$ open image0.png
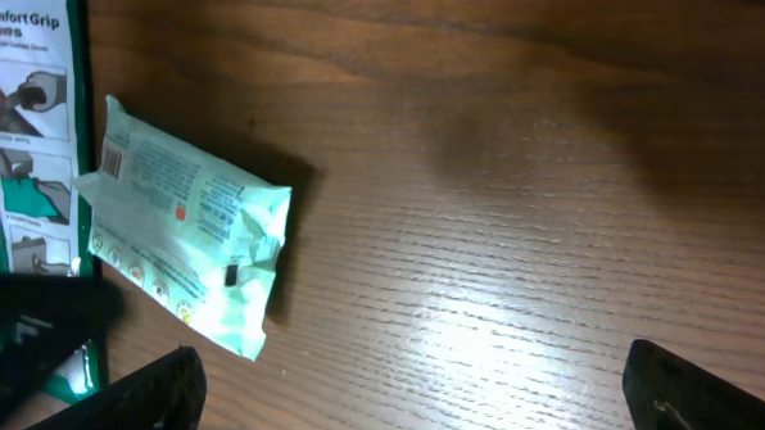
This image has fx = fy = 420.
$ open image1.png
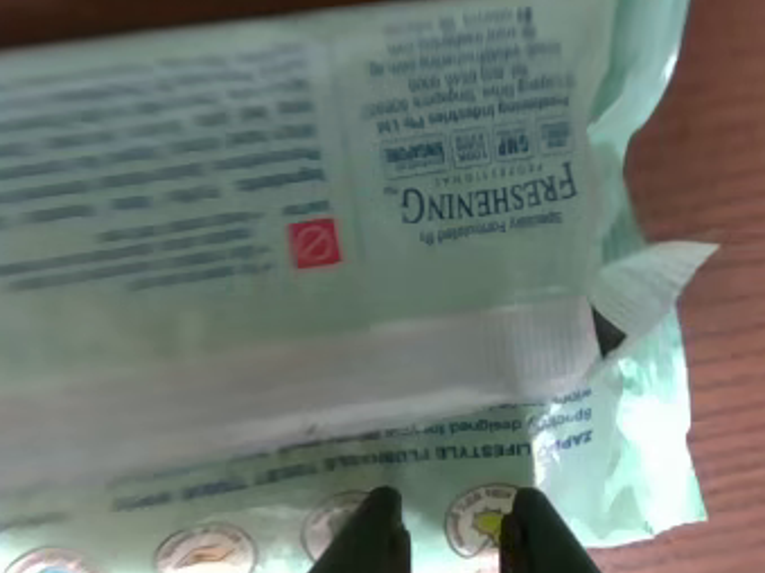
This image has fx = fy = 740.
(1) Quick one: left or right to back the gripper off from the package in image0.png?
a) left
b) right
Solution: b
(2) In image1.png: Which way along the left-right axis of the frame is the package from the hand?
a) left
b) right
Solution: a
